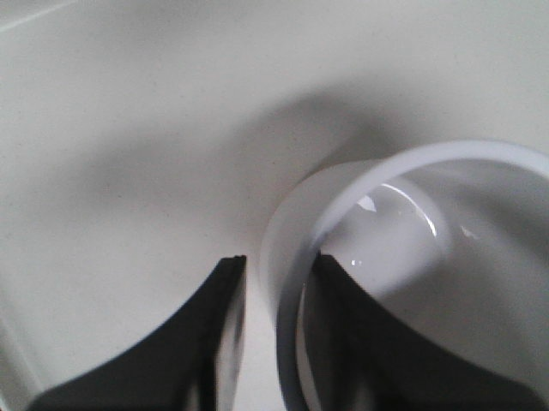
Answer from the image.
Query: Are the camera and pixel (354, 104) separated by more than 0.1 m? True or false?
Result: True.
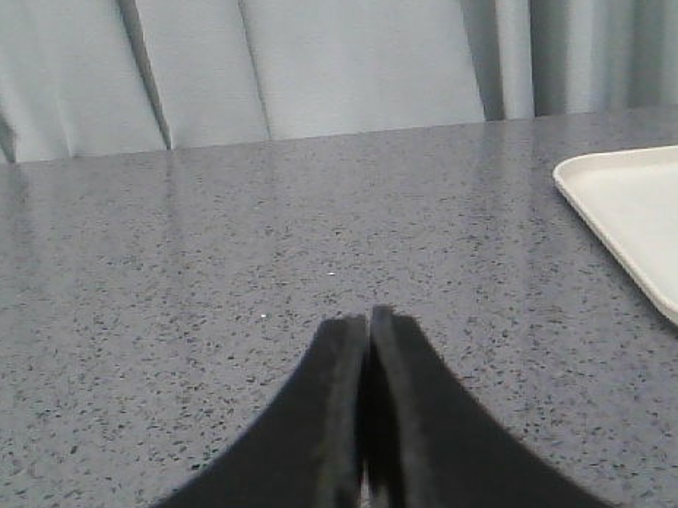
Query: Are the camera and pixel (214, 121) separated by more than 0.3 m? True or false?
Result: True.
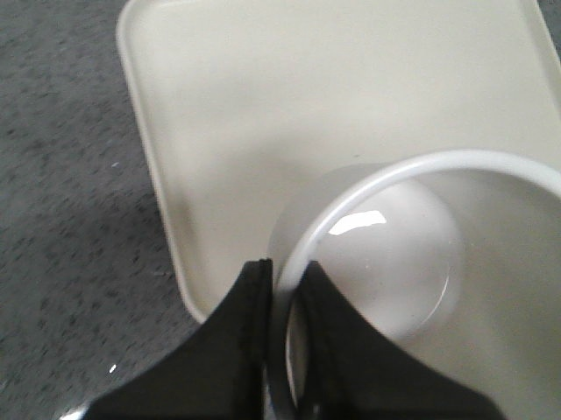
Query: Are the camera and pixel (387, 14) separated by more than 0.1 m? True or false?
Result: True.
